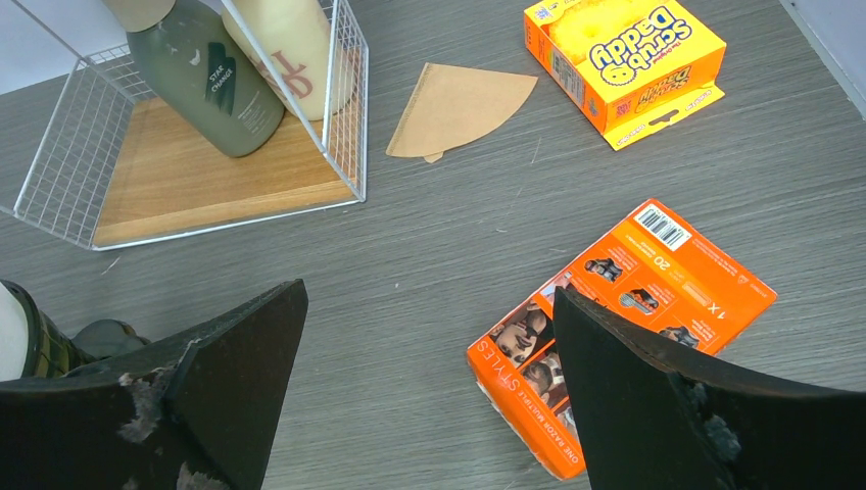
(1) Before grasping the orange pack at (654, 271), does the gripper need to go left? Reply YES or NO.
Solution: NO
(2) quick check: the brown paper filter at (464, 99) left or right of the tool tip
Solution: right
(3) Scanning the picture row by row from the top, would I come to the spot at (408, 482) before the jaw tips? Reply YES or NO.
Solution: NO
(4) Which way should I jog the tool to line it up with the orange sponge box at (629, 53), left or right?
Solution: right
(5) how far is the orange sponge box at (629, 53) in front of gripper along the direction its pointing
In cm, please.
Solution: approximately 26.0 centimetres
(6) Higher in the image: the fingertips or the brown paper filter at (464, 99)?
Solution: the brown paper filter at (464, 99)
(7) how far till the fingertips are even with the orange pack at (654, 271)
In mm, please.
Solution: approximately 93 millimetres
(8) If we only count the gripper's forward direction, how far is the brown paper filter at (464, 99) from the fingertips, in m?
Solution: approximately 0.296 metres
